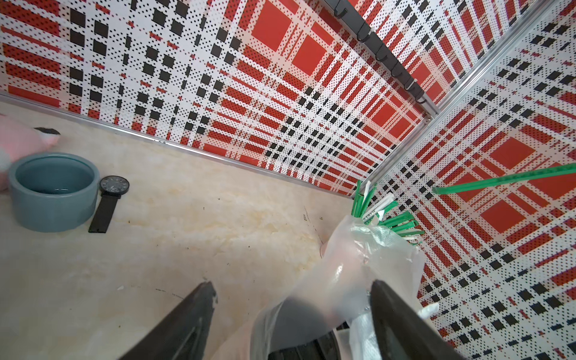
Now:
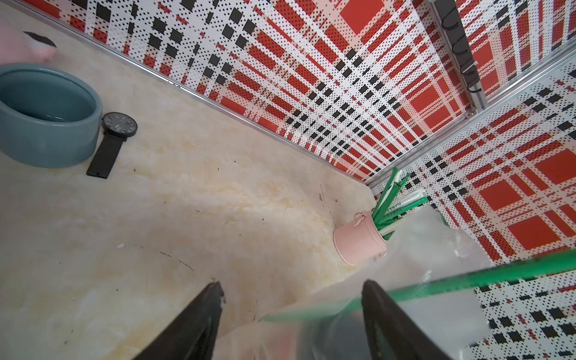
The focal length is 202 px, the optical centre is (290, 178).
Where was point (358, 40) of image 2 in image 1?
[312, 80]
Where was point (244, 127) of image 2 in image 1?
[226, 166]
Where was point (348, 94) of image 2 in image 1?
[315, 123]
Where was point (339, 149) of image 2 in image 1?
[319, 170]
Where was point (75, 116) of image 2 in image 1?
[77, 185]
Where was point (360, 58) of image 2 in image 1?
[317, 92]
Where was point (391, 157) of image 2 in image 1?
[369, 169]
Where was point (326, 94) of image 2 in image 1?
[296, 126]
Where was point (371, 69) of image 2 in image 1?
[329, 99]
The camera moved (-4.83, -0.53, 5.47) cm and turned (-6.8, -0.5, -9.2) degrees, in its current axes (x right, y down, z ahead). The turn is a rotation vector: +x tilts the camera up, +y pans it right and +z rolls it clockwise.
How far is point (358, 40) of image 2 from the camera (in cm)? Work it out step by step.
Same point in image 1: (312, 80)
Lens distortion: small, but non-square pixels can throw off triangulation
Depth: about 47.7 cm
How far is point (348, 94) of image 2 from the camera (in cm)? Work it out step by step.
Same point in image 1: (315, 123)
Lens distortion: small, but non-square pixels can throw off triangulation
Depth: about 59.1 cm
